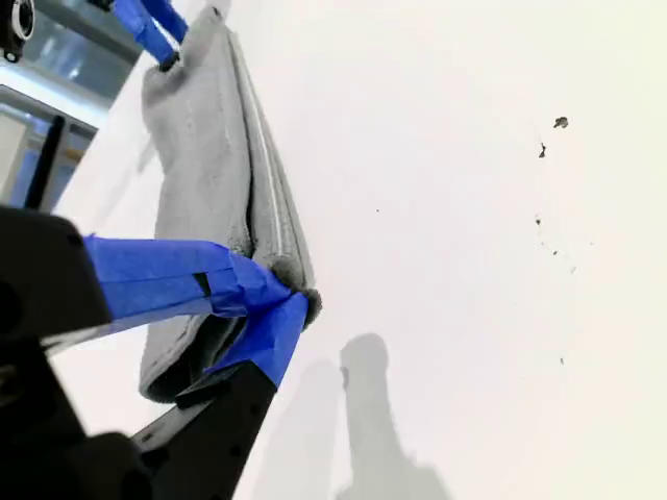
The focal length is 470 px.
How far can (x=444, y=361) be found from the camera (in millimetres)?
128

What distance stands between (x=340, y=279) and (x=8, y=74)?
2673mm

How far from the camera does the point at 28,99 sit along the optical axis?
2.27m

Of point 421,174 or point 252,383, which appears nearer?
point 252,383

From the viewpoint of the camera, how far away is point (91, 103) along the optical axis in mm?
2407

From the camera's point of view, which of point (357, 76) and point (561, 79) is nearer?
point (561, 79)

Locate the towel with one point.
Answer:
(204,135)

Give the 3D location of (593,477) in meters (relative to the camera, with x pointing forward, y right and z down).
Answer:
(0.094, 0.051, 0.046)

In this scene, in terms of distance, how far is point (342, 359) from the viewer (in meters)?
0.16

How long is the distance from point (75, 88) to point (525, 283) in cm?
274.0

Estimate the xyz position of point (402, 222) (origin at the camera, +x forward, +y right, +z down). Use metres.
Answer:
(0.158, 0.022, -0.009)

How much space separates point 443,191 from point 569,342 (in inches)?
2.39

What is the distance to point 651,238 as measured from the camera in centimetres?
10.0

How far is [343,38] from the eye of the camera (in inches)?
9.05

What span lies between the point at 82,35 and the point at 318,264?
2.73 meters

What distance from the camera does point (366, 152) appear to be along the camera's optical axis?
185 millimetres

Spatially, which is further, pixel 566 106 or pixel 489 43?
pixel 489 43

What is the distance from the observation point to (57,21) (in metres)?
2.25
